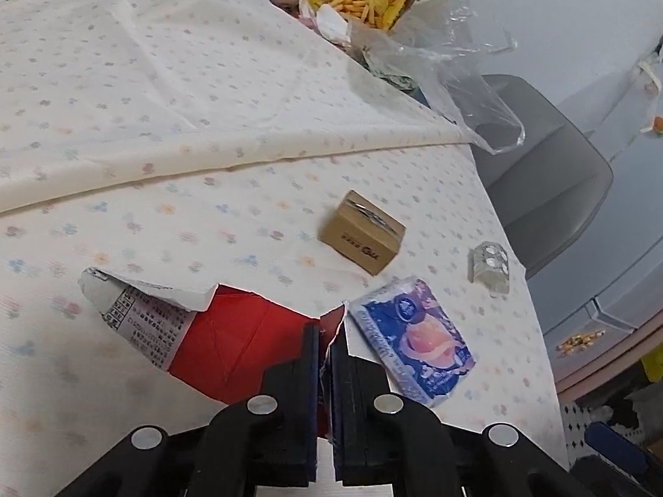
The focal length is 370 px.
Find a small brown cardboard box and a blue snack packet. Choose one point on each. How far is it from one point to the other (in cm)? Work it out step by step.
Small brown cardboard box: at (361, 239), depth ≈ 22.9 cm
Blue snack packet: at (411, 336), depth ≈ 19.5 cm
Offset across the image ≈ 5.9 cm
Depth offset = 22.9 - 19.5 = 3.4 cm
Total distance = sqrt(offset across the image^2 + depth offset^2) = sqrt(5.9^2 + 3.4^2) = 6.8 cm
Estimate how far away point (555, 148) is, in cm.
68.1
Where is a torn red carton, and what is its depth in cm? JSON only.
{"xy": [224, 341], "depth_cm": 12.6}
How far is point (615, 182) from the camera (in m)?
0.89
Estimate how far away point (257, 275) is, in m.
0.20
